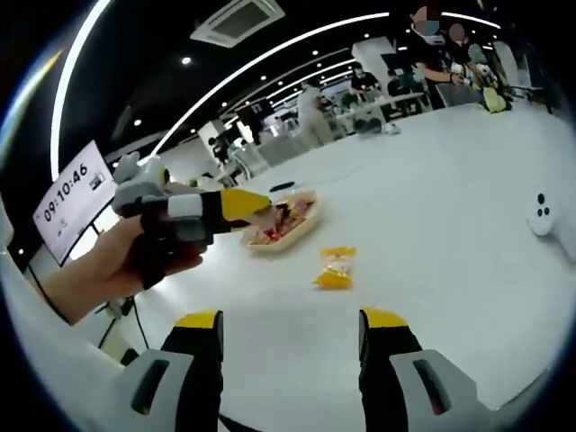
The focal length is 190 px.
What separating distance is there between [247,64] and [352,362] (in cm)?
428.4

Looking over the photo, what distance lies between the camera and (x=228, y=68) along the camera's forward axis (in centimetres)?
291.3

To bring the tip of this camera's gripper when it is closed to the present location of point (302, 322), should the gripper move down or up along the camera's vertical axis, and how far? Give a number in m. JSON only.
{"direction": "down", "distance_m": 0.068}

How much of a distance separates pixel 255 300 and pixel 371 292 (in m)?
0.182

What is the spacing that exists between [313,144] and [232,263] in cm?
222.0

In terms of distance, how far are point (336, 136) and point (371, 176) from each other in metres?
2.223

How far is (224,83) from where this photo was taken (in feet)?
9.920

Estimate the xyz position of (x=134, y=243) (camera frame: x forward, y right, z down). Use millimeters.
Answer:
(144, -159, 21)

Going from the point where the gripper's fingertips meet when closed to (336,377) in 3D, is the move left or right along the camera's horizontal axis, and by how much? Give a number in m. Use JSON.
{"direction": "right", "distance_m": 0.032}

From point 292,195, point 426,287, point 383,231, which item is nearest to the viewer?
point 426,287

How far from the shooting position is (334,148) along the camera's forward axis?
0.867m

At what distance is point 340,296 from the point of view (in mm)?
221

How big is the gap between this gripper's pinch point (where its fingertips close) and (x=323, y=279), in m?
0.119

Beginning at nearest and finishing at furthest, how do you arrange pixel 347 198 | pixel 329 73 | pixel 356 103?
pixel 347 198, pixel 356 103, pixel 329 73

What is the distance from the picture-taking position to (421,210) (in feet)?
0.857

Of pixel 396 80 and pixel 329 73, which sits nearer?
pixel 396 80

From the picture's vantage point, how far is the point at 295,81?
4.756 metres

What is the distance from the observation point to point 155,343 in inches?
11.32

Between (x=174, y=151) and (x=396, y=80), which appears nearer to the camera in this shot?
(x=396, y=80)

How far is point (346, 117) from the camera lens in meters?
2.389

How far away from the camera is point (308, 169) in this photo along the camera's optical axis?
765 mm

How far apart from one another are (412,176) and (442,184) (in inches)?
3.17

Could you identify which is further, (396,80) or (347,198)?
(396,80)

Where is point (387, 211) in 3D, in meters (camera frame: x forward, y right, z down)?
(0.306, 0.169, -0.020)

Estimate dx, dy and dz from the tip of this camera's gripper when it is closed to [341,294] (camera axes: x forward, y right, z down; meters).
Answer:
(0.095, 0.052, 0.035)

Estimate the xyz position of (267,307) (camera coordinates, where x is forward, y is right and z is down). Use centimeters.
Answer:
(26.4, -3.5, 12.5)

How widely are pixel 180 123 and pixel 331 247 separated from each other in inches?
202.96
